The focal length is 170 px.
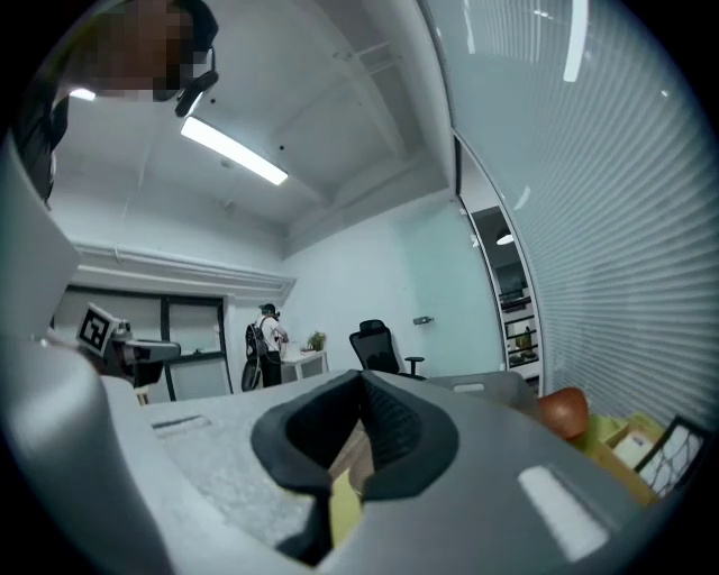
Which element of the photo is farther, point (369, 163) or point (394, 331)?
point (369, 163)

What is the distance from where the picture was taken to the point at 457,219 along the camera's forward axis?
1.791 metres

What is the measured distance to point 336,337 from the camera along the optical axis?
2.529 meters

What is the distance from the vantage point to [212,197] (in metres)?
2.132

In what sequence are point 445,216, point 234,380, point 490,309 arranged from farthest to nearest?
point 234,380, point 445,216, point 490,309

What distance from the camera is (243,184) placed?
2176 millimetres

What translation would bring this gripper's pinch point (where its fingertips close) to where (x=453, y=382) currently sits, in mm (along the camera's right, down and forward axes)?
(262, 207, 285)

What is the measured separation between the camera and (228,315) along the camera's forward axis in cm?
227.4

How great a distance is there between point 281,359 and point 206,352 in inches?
52.87

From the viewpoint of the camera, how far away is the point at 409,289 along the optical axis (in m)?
2.043

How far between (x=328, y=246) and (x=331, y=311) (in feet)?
3.531

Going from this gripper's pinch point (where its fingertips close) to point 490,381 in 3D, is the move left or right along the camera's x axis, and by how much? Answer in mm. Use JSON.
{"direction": "right", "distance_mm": 344}

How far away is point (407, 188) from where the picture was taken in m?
2.223

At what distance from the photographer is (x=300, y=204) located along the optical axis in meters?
3.065

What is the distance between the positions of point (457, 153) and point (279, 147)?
224.7 cm

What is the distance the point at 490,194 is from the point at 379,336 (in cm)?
236.3

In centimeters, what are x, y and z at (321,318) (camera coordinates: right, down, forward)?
(-61.5, 51.1, 270.3)

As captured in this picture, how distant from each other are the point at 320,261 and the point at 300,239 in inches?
32.13

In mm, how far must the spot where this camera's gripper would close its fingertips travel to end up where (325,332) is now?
2691

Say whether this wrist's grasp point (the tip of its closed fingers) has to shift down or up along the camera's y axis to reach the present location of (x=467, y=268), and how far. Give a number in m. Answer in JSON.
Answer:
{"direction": "up", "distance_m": 0.258}

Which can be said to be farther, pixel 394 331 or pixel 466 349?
pixel 394 331

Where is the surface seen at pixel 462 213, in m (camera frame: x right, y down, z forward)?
(1.229, -0.878, 1.757)

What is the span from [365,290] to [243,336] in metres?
2.145

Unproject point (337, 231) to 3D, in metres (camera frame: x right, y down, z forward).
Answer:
(-0.367, -0.923, 2.739)

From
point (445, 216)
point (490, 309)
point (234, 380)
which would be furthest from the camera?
point (234, 380)

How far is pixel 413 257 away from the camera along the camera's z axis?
6.682 feet
